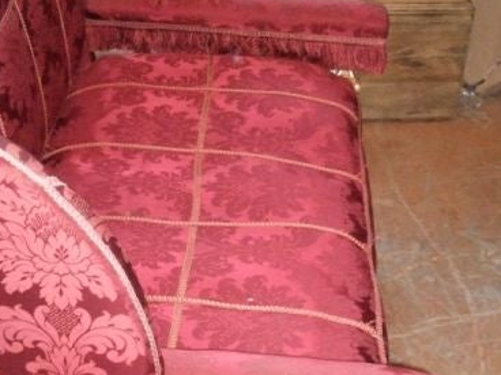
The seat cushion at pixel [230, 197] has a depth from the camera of 3279 mm.
